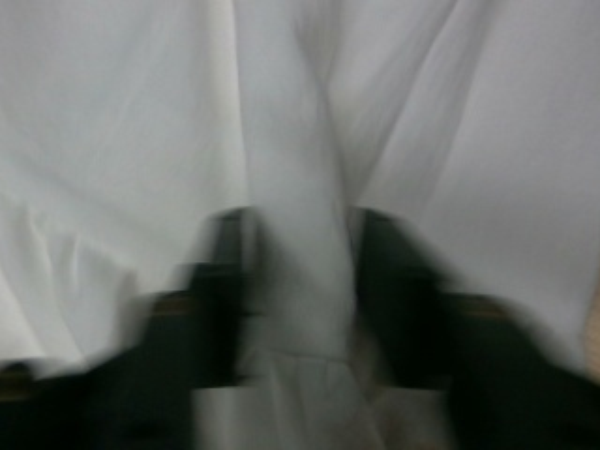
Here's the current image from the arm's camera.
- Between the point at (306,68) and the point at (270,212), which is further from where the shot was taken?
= point at (306,68)
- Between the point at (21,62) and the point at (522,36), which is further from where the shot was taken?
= point at (21,62)
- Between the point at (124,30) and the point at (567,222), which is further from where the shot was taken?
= point at (124,30)
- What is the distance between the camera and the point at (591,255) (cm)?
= 12.6
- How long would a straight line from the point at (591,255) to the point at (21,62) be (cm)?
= 23.3
